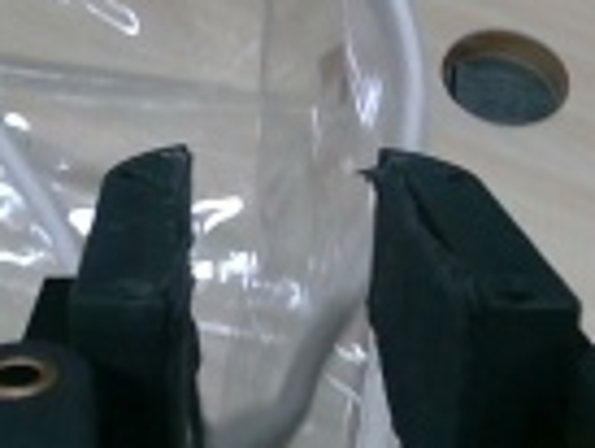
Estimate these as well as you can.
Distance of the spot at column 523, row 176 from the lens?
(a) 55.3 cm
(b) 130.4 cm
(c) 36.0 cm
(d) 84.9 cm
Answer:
(c) 36.0 cm
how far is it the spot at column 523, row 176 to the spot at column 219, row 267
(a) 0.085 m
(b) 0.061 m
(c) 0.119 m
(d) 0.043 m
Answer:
(c) 0.119 m
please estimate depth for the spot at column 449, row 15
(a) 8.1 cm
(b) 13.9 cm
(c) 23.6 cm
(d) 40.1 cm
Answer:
(d) 40.1 cm
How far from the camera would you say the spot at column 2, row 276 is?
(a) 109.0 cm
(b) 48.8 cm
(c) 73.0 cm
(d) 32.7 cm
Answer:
(d) 32.7 cm
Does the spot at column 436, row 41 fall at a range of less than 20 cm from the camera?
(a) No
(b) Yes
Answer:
(a) No
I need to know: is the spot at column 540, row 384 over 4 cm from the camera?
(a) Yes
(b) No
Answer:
(a) Yes
